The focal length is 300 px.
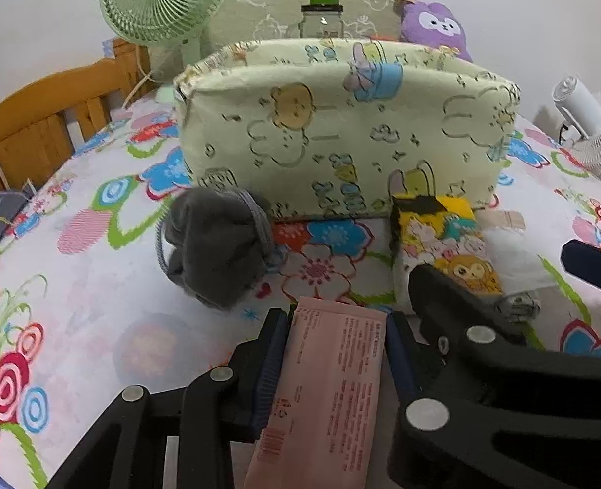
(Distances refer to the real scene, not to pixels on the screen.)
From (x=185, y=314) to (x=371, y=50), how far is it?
0.260 metres

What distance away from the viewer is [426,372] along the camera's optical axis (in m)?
0.069

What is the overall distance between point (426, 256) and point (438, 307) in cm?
5.4

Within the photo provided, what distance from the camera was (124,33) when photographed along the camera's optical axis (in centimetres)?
32.5

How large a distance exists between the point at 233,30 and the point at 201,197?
575 millimetres

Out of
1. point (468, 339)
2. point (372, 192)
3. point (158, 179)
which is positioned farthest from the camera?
point (158, 179)

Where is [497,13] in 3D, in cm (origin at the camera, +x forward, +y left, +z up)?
(43.6, -43.9, 54.3)

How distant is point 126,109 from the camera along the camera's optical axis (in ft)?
1.501

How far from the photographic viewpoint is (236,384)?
7.4 cm

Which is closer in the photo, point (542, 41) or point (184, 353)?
point (184, 353)

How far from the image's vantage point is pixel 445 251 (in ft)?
0.445

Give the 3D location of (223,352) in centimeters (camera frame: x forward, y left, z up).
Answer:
(13.0, 3.6, -4.9)

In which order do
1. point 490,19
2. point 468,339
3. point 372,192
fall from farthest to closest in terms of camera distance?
point 490,19 > point 372,192 > point 468,339

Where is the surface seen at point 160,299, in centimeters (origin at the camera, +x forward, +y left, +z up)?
(15.3, 7.8, -3.0)

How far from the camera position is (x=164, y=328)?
14.0 centimetres

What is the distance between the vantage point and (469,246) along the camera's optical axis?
0.449 ft

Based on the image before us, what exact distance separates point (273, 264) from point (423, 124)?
0.111 meters

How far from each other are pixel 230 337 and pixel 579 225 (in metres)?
0.276

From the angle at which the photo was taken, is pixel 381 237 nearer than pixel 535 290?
No

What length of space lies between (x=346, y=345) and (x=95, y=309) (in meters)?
0.146

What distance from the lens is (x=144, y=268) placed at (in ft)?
0.560

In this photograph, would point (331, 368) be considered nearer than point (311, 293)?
Yes

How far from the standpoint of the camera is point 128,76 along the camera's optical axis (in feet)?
1.661
